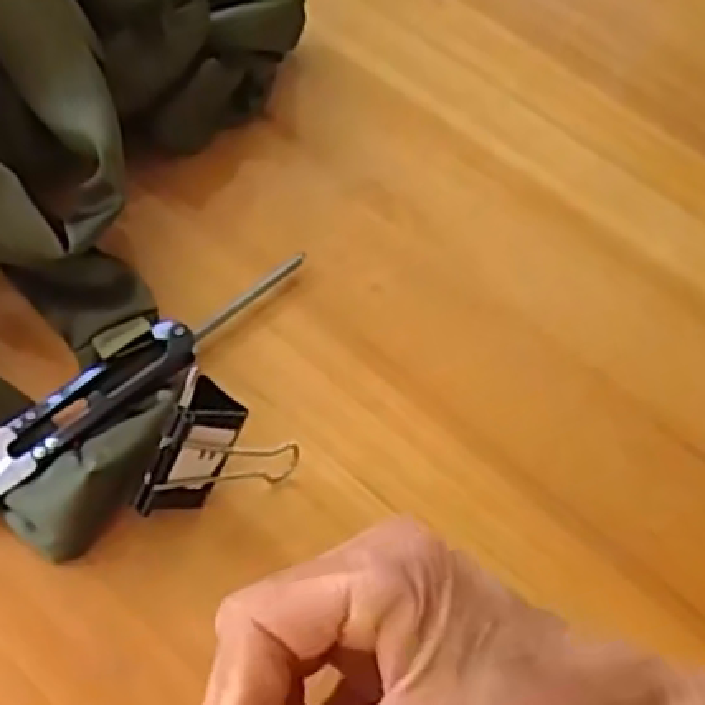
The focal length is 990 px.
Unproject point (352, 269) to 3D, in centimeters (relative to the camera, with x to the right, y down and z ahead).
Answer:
(-0.1, -3.1, 38.4)

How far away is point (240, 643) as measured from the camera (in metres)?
0.21

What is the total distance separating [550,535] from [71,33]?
237 millimetres

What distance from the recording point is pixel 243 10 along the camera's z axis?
0.39m

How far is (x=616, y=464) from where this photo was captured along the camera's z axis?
349 millimetres

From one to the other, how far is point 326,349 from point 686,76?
0.703 ft

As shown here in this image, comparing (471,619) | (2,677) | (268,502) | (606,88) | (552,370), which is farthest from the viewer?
(606,88)

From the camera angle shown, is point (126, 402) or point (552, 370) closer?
point (126, 402)

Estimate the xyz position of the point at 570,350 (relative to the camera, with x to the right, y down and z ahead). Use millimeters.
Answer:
(79, 0, 373)

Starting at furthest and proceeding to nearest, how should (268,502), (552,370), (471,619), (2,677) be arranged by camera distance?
1. (552,370)
2. (268,502)
3. (2,677)
4. (471,619)

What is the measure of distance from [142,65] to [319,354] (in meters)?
0.13

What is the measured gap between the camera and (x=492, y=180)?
413 mm

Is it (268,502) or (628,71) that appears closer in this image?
(268,502)

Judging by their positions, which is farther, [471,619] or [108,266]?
[108,266]

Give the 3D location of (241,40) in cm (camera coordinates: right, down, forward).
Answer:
(-4.4, -11.9, 39.6)

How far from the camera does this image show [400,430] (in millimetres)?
349

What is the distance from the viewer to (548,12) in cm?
47.0

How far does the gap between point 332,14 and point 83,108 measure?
15.2 cm

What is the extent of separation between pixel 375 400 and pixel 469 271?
2.68 inches

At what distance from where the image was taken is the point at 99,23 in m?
0.38

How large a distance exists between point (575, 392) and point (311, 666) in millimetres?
156

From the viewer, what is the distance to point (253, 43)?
40.0 cm

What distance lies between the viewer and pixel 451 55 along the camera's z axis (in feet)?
1.49
